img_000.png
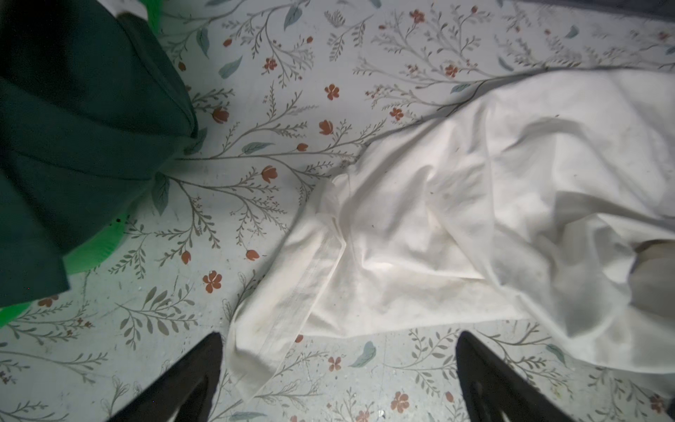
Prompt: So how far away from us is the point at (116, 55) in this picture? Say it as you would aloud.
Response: thirteen centimetres

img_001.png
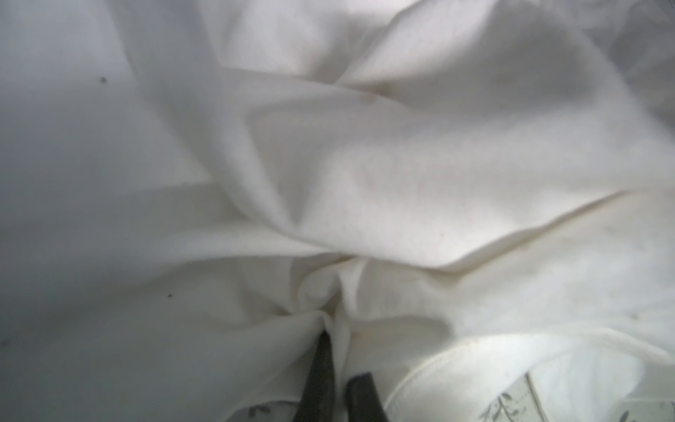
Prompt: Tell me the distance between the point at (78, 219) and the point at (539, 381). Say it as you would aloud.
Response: twenty-two centimetres

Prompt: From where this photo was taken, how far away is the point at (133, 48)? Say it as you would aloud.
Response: nine centimetres

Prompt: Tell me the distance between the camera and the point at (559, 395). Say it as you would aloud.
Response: thirteen centimetres

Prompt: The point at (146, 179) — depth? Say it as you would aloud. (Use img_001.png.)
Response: nine centimetres

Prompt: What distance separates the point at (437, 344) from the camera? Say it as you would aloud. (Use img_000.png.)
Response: twenty-three centimetres

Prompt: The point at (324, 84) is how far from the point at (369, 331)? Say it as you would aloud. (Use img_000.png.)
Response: twenty-four centimetres

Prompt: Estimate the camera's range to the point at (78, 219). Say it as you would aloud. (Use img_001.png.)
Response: nine centimetres

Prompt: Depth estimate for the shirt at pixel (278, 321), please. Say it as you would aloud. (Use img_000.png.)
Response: twenty centimetres

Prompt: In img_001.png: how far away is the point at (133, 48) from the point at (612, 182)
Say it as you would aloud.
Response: sixteen centimetres

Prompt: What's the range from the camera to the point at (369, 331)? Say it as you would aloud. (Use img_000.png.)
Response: twenty-two centimetres

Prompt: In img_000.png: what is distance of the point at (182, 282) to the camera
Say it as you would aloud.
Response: twenty-one centimetres

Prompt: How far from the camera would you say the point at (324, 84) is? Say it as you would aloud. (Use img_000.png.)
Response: twenty-six centimetres

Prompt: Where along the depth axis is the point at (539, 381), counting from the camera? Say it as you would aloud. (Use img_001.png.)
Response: twelve centimetres

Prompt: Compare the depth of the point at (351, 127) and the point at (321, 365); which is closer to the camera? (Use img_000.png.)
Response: the point at (321, 365)

